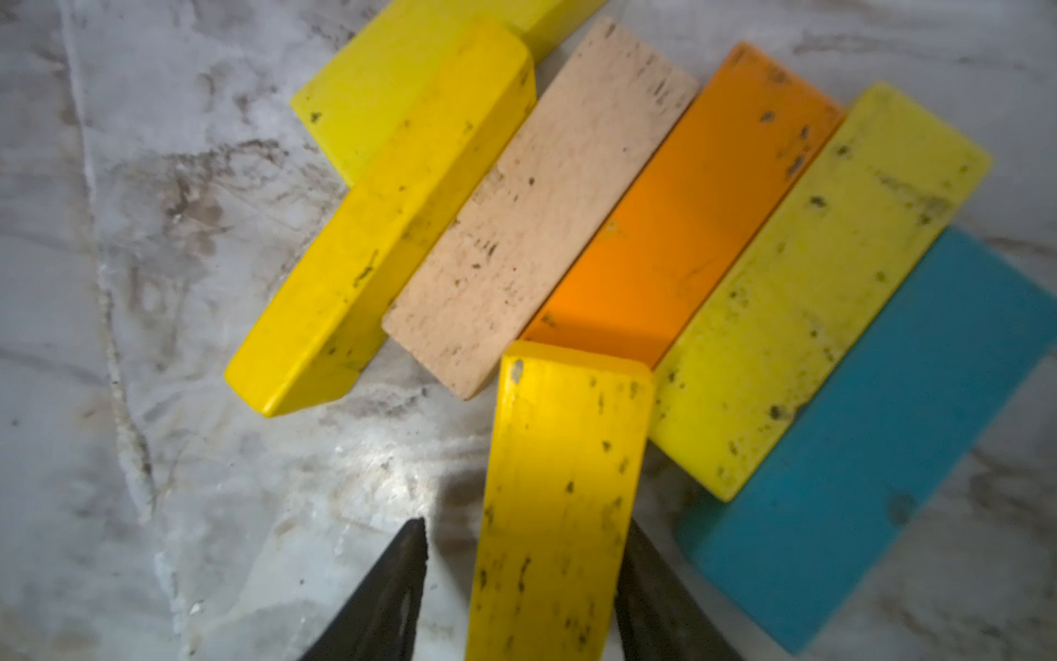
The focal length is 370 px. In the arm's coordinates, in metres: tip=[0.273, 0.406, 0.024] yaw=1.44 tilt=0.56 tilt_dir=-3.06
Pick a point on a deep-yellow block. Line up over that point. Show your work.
Deep-yellow block: pixel (310, 345)
Where the gripper would land: (523, 539)
Gap right in the image ≈ -0.041 m
Gap up in the image ≈ 0.045 m
Image right, in the arm's axes = (cos(yaw), sin(yaw)) = (cos(1.44), sin(1.44)) = (0.130, 0.991)
Image up, in the arm's axes = (-sin(yaw), cos(yaw)) = (-0.991, 0.130)
Move = gap right × image right + gap up × image up = -0.041 × (0.130, 0.991) + 0.045 × (-0.991, 0.130) = (-0.050, -0.035) m
New position = tip + move = (0.273, 0.406) + (-0.050, -0.035) = (0.223, 0.371) m
Length of the move = √((-0.050)² + (-0.035)²) = 0.061 m
Lined up to begin with (within 0.02 m)? 0.061 ≥ 0.02, so no
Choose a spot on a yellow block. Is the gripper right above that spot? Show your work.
Yellow block: pixel (897, 171)
Where the gripper would land: (523, 539)
Gap right in the image ≈ 0.082 m
Gap up in the image ≈ 0.081 m
Image right, in the arm's axes = (cos(yaw), sin(yaw)) = (cos(1.44), sin(1.44)) = (0.130, 0.991)
Image up, in the arm's axes = (-sin(yaw), cos(yaw)) = (-0.991, 0.130)
Move = gap right × image right + gap up × image up = 0.082 × (0.130, 0.991) + 0.081 × (-0.991, 0.130) = (-0.070, 0.092) m
New position = tip + move = (0.273, 0.406) + (-0.070, 0.092) = (0.203, 0.498) m
Length of the move = √((-0.070)² + 0.092²) = 0.116 m
Lined up (within 0.02 m)? 0.116 ≥ 0.02, so no
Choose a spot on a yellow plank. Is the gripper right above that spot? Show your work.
Yellow plank: pixel (350, 106)
Where the gripper would land: (523, 539)
Gap right in the image ≈ -0.042 m
Gap up in the image ≈ 0.101 m
Image right, in the arm's axes = (cos(yaw), sin(yaw)) = (cos(1.44), sin(1.44)) = (0.130, 0.991)
Image up, in the arm's axes = (-sin(yaw), cos(yaw)) = (-0.991, 0.130)
Move = gap right × image right + gap up × image up = -0.042 × (0.130, 0.991) + 0.101 × (-0.991, 0.130) = (-0.106, -0.028) m
New position = tip + move = (0.273, 0.406) + (-0.106, -0.028) = (0.167, 0.378) m
Length of the move = √((-0.106)² + (-0.028)²) = 0.110 m
Lined up (within 0.02 m)? 0.110 ≥ 0.02, so no
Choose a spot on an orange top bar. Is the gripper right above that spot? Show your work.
Orange top bar: pixel (757, 125)
Where the gripper would land: (523, 539)
Gap right in the image ≈ 0.054 m
Gap up in the image ≈ 0.092 m
Image right, in the arm's axes = (cos(yaw), sin(yaw)) = (cos(1.44), sin(1.44)) = (0.130, 0.991)
Image up, in the arm's axes = (-sin(yaw), cos(yaw)) = (-0.991, 0.130)
Move = gap right × image right + gap up × image up = 0.054 × (0.130, 0.991) + 0.092 × (-0.991, 0.130) = (-0.084, 0.065) m
New position = tip + move = (0.273, 0.406) + (-0.084, 0.065) = (0.189, 0.471) m
Length of the move = √((-0.084)² + 0.065²) = 0.106 m
Lined up (within 0.02 m)? 0.106 ≥ 0.02, so no
